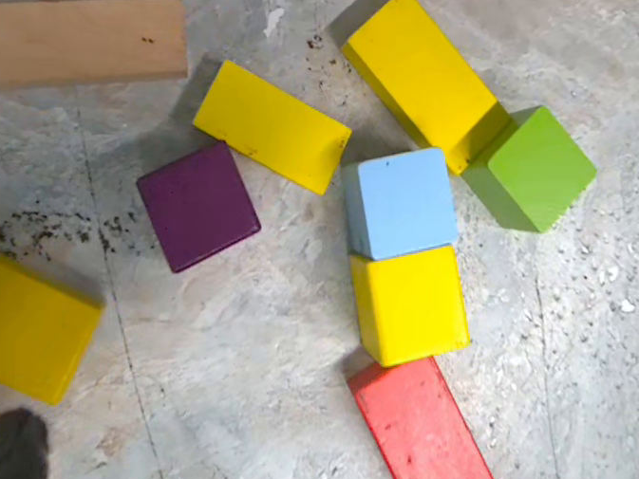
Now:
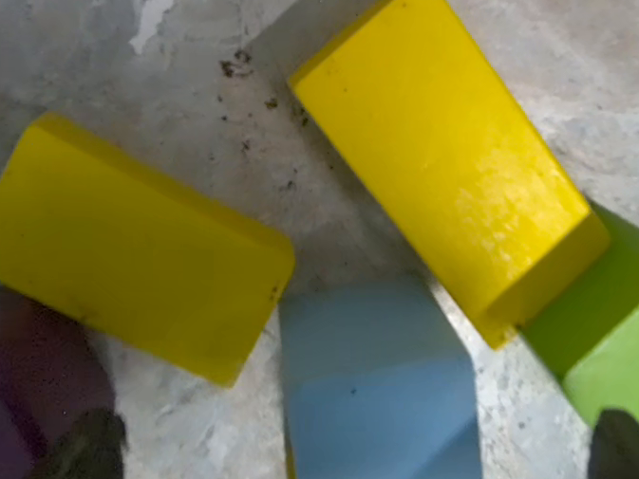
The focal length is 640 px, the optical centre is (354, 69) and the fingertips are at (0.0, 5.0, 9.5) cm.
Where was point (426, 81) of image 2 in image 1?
[411, 36]
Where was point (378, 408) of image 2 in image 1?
[399, 173]
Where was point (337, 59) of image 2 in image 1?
[367, 26]
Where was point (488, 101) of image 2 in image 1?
[443, 46]
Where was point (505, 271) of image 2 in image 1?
[458, 129]
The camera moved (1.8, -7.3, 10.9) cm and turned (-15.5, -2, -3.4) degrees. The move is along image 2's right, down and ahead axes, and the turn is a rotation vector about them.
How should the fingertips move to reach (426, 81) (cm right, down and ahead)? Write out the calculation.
In image 1: (411, 36)
Lens distortion: small
Corrected for the turn = (411, 36) rotated by (15.5, 2, 3.4) degrees = (445, -141)
Shift in y = -141 - 81 = -222 px
Pixels from centre = -141 - 69 = -210 px
Depth = (focal length × move down - pixels from centre × move ahead) / shift = (640 × (-7.3) - (-210) × 10.9) / (-222) = (-4672 - (-2289)) / (-222) = -2383 / (-222) = 10.7 cm
Right of the camera = (x - centre x) × depth / focal length = (426 - 354) × 10.7 / 640 = 1.2 cm
Down from the camera = (y - centre y) × depth / focal length = (81 - 69) × 10.7 / 640 = 0.2 cm
Offset = (right, down, depth) - fingertips = (1.2, 0.2, 10.7) - (0.0, 5.0, 9.5) = (1.2, -4.8, 1.2) cm
Between the fingers? no
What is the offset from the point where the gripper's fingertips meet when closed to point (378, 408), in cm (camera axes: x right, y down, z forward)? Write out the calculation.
In image 1: (399, 173)
Lens distortion: small
Corrected for the turn = (399, 173) rotated by (15.5, 2, 3.4) degrees = (420, 2)
Shift in y = 2 - 408 = -406 px
Pixels from centre = 2 - 69 = -67 px
Depth = (focal length × move down - pixels from centre × move ahead) / shift = (640 × (-7.3) - (-67) × 10.9) / (-406) = (-4672 - (-730.3)) / (-406) = -3941.7 / (-406) = 9.7 cm
Right of the camera ≈ 0.4 cm
Down from the camera ≈ 4.8 cm
Offset = (right, down, depth) - fingertips = (0.4, 4.8, 9.7) - (0.0, 5.0, 9.5) = (0.4, -0.2, 0.2) cm
Between the fingers? yes
